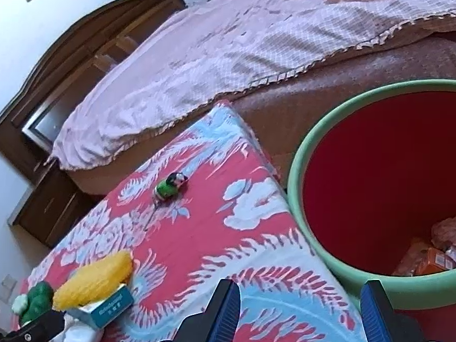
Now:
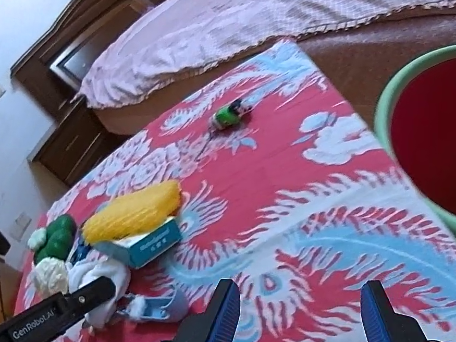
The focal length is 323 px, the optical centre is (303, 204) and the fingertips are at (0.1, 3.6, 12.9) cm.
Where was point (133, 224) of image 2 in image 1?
[91, 293]
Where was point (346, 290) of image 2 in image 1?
[252, 340]
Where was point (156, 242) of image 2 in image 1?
[111, 307]
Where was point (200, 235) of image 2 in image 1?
[147, 298]
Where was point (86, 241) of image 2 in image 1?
[58, 307]
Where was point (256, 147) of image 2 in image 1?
[189, 217]
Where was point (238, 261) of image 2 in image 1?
[174, 319]
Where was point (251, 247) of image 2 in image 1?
[183, 307]
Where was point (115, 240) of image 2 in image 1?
[80, 307]
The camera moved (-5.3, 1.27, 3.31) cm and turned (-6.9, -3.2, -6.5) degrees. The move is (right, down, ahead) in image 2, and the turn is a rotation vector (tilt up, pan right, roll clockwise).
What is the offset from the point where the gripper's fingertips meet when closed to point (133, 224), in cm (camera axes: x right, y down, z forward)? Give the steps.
Same point in image 1: (91, 293)
Lens distortion: too large to triangulate
Depth by eye ≈ 22.0 cm
Right of the camera ≈ -12.8 cm
Down from the camera ≈ 1.5 cm
Offset = (right, down, depth) - fingertips = (-12.8, 1.5, 22.0) - (0.1, 3.6, 12.9) = (-12.9, -2.1, 9.1) cm
Is that point where the fingertips would close? no
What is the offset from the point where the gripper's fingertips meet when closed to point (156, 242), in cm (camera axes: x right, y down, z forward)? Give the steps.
Same point in image 1: (111, 307)
Lens distortion: too large to triangulate
Depth by eye ≈ 22.6 cm
Right of the camera ≈ -11.2 cm
Down from the camera ≈ 2.9 cm
Offset = (right, down, depth) - fingertips = (-11.2, 2.9, 22.6) - (0.1, 3.6, 12.9) = (-11.3, -0.7, 9.7) cm
Is that point where the fingertips would close? no
